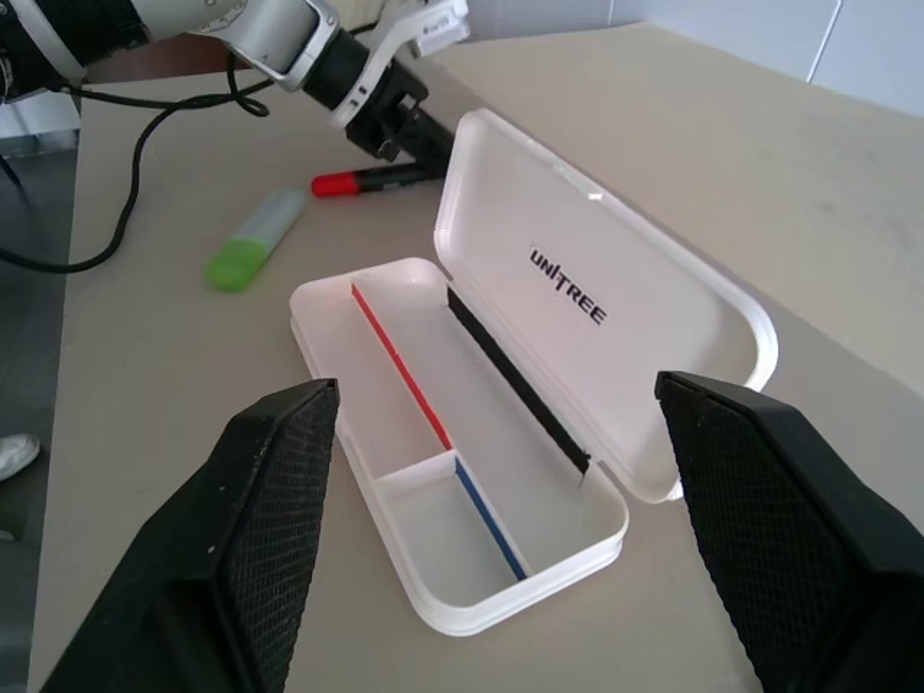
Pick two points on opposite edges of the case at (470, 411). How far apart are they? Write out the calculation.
Real size ≈ 14.5 cm
Edges: (371, 514), (651, 224)
Size in pixels = √((651 − 371)² + (514 − 224)²) = 403 px
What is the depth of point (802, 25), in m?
0.628
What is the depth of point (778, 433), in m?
0.071
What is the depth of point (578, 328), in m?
0.238
